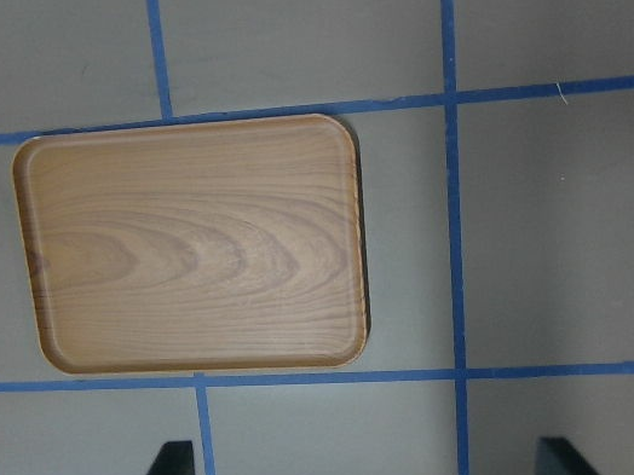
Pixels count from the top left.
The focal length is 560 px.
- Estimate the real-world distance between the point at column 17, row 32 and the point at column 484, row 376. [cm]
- Approximately 50.8 centimetres.
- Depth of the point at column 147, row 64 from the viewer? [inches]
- Approximately 19.1 inches.
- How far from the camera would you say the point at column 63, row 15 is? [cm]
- Approximately 48.5 centimetres.
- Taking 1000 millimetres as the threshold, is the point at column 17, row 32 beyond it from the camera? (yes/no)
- No.
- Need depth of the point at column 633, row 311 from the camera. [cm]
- Approximately 47.3 centimetres.
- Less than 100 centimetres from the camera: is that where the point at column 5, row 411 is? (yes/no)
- Yes.
